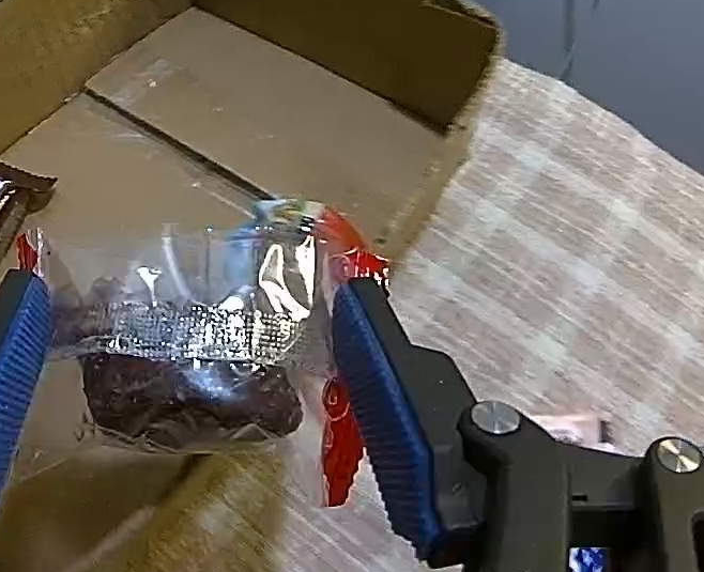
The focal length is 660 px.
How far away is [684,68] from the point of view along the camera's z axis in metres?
0.63

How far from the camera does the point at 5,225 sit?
210mm

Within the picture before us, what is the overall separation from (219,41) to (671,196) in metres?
0.22

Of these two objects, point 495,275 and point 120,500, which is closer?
point 120,500

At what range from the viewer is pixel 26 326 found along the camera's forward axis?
3.77 inches

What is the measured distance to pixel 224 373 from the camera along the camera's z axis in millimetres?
109

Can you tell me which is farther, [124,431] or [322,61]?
[322,61]

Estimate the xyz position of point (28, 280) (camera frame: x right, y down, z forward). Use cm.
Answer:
(-5.4, 0.1, 10.2)

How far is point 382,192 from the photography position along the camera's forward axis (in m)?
0.26

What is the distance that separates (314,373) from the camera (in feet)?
0.39

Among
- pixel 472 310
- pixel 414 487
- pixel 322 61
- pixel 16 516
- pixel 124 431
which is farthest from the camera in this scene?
pixel 322 61

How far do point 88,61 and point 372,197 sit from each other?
0.14 meters

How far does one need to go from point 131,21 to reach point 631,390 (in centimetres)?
26.5

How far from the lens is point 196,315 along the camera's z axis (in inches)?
4.41

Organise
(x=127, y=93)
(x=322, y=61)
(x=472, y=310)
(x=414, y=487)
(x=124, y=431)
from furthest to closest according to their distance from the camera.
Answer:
(x=322, y=61) > (x=127, y=93) > (x=472, y=310) > (x=124, y=431) > (x=414, y=487)

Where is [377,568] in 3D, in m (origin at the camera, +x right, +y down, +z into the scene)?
(0.012, 0.087, 0.191)

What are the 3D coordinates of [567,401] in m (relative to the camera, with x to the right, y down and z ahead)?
(0.077, 0.043, 0.225)

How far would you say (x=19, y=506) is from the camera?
179 millimetres

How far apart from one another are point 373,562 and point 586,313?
11.8 centimetres

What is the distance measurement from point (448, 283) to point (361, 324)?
0.14m

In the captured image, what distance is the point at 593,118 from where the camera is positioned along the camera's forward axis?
29.4cm

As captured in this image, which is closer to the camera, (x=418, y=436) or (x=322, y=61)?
(x=418, y=436)

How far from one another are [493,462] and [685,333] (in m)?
0.20
